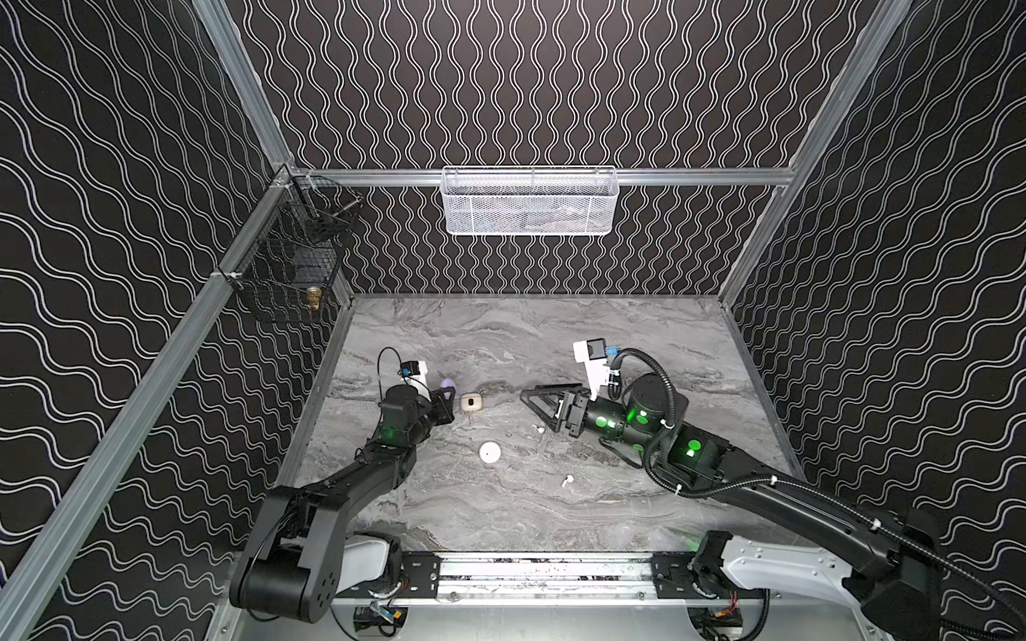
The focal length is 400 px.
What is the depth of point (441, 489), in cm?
87.5
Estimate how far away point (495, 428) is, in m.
0.959
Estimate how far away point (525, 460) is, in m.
0.909
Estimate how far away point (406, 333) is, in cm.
114.3
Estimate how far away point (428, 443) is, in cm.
93.9
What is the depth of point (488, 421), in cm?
97.4
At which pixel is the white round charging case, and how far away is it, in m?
(489, 452), 0.901 m
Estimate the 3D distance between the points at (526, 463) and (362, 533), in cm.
36.9
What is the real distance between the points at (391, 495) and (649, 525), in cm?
54.6
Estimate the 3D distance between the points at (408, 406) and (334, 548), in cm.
28.0
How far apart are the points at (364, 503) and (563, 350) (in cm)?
67.9
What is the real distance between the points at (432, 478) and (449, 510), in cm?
8.0
